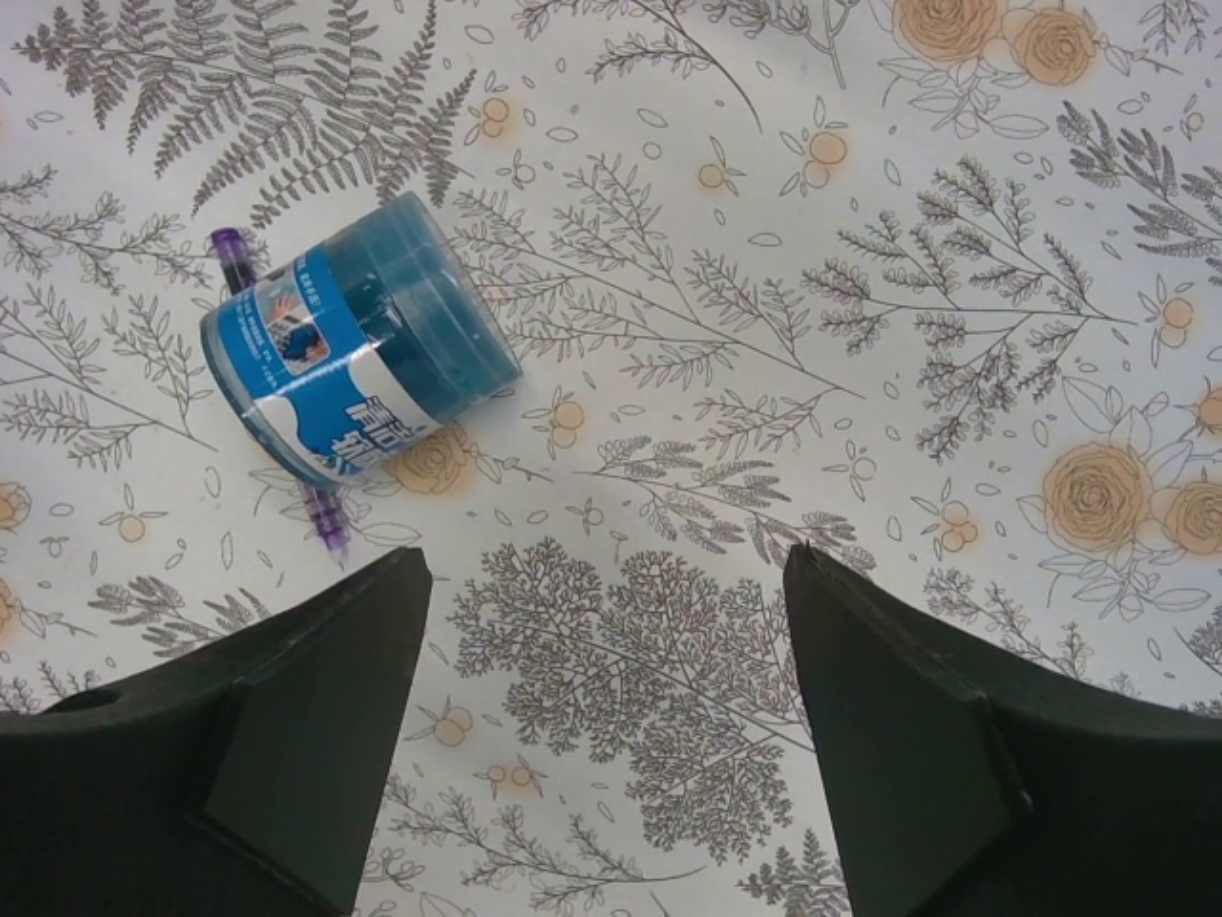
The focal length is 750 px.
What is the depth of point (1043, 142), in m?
0.26
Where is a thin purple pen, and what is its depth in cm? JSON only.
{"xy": [325, 507], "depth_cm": 25.8}
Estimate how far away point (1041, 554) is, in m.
0.27
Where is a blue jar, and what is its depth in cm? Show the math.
Pixel: (367, 342)
Edge pixels: (240, 419), (470, 281)
Size in pixels = sqrt((470 - 240)^2 + (419 - 281)^2) = 268 px
Actual size ≈ 7.2 cm
Distance from the camera = focal length * actual size / size in pixels = 750 * 7.2 / 268 = 20.1 cm
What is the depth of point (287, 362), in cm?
19.9
